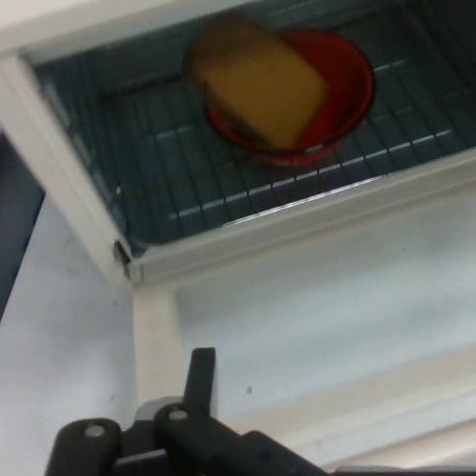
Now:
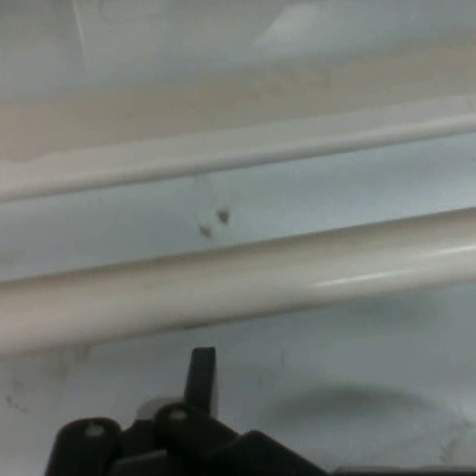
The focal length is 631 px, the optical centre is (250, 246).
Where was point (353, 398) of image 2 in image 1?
out of view
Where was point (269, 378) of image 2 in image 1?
out of view
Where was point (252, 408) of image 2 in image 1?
out of view
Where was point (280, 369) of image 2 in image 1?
out of view
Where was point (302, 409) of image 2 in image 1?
out of view
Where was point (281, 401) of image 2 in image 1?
out of view
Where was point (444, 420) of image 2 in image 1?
out of view
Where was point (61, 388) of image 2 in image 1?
out of view
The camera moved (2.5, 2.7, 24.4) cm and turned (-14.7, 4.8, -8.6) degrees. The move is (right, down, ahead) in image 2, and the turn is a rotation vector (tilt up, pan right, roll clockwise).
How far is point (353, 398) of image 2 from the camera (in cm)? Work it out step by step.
In image 1: out of view, so can't triangulate
Depth ~ 30.6 cm
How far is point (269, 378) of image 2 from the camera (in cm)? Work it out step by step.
In image 1: out of view, so can't triangulate
Depth ~ 30.8 cm
